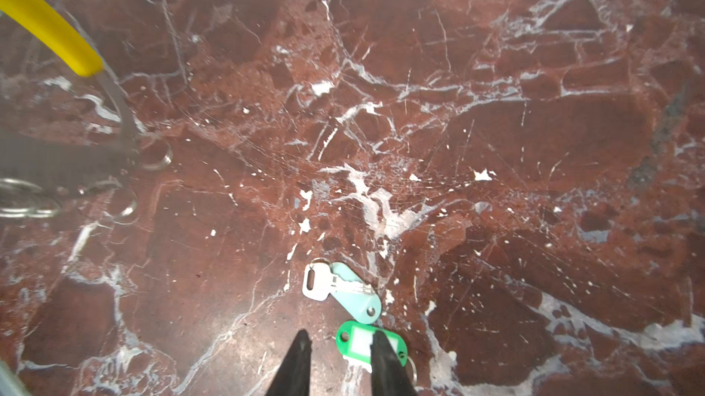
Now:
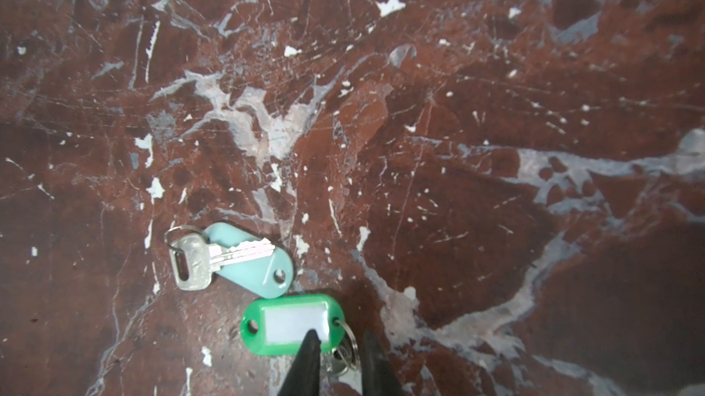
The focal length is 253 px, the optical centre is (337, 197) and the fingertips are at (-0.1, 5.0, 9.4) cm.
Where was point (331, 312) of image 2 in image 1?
[399, 347]
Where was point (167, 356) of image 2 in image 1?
[280, 334]
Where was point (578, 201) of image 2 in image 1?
[574, 339]
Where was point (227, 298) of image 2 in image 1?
[331, 312]
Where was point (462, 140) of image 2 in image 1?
[508, 273]
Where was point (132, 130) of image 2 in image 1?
[300, 185]
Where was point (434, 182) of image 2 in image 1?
[484, 291]
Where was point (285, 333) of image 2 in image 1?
[364, 349]
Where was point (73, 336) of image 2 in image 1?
[221, 296]
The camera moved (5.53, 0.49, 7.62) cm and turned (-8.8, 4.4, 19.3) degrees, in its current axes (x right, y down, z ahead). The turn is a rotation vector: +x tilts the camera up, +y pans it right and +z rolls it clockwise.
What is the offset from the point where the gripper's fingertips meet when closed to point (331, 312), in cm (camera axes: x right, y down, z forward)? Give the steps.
In image 1: (399, 347)
Lens distortion: small
With the camera's turn undone = (399, 347) rotated by (8.8, -4.4, -19.3) degrees = (411, 274)
Disparity in x = 411 - 331 = 80 px
Pixels from centre = 411 - 337 = 74 px
Depth = (focal length * move right - pixels from centre * move ahead) / disparity = (253 * 5.53 - 74 * 7.62) / 80 = (1399.09 - 563.88) / 80 = 835.21 / 80 = 10.4 cm
Right of the camera: about -0.2 cm
Down from the camera: about 4.4 cm
Offset = (right, down, depth) - fingertips = (-0.2, 4.4, 10.4) - (-0.1, 5.0, 9.4) = (-0.1, -0.6, 1.0) cm
Is that point where the fingertips would close? maybe
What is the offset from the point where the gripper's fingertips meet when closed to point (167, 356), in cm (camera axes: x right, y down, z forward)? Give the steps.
In image 1: (280, 334)
Lens distortion: small
With the camera's turn undone = (280, 334) rotated by (8.8, -4.4, -19.3) degrees = (304, 303)
Disparity in x = 304 - 167 = 137 px
Pixels from centre = 304 - 337 = -33 px
Depth = (focal length * move right - pixels from centre * move ahead) / disparity = (253 * 5.53 - (-33) * 7.62) / 137 = (1399.09 - (-251.46)) / 137 = 1650.55 / 137 = 12.0 cm
Right of the camera: about -8.1 cm
Down from the camera: about 7.1 cm
Offset = (right, down, depth) - fingertips = (-8.1, 7.1, 12.0) - (-0.1, 5.0, 9.4) = (-8.0, 2.1, 2.6) cm
Is that point where the fingertips would close? no
